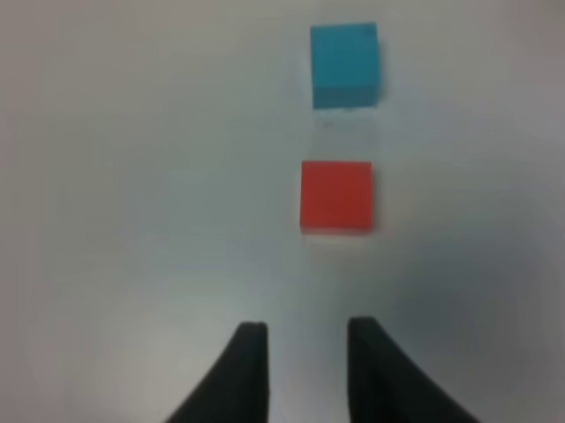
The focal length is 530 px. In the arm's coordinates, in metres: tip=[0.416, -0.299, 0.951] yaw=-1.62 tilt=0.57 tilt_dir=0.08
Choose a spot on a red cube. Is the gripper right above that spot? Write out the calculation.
Red cube: at (336, 195)
Going straight down, the gripper lands at: (317, 323)
Gap right in the image ≈ 0.013 m
Gap up in the image ≈ 0.074 m
Image right, in the arm's axes = (cos(yaw), sin(yaw)) = (cos(-1.62), sin(-1.62)) = (-0.049, -0.999)
Image up, in the arm's axes = (-sin(yaw), cos(yaw)) = (0.999, -0.049)
Move = gap right * image right + gap up * image up = 0.013 * (-0.049, -0.999) + 0.074 * (0.999, -0.049) = (0.073, -0.017) m
Goal = tip + move = (0.416, -0.299) + (0.073, -0.017) = (0.489, -0.316) m
Length of the move = sqrt(0.073^2 + (-0.017)^2) = 0.075 m
Lined up (within 0.02 m)? 0.075 >= 0.02, so no
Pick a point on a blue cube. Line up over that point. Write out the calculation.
Blue cube: at (343, 63)
Going straight down, the gripper lands at: (317, 323)
Gap right in the image ≈ 0.019 m
Gap up in the image ≈ 0.154 m
Image right, in the arm's axes = (cos(yaw), sin(yaw)) = (cos(-1.62), sin(-1.62)) = (-0.049, -0.999)
Image up, in the arm's axes = (-sin(yaw), cos(yaw)) = (0.999, -0.049)
Move = gap right * image right + gap up * image up = 0.019 * (-0.049, -0.999) + 0.154 * (0.999, -0.049) = (0.153, -0.027) m
Goal = tip + move = (0.416, -0.299) + (0.153, -0.027) = (0.569, -0.326) m
Length of the move = sqrt(0.153^2 + (-0.027)^2) = 0.155 m
Lined up to begin with (within 0.02 m)? 0.155 >= 0.02, so no
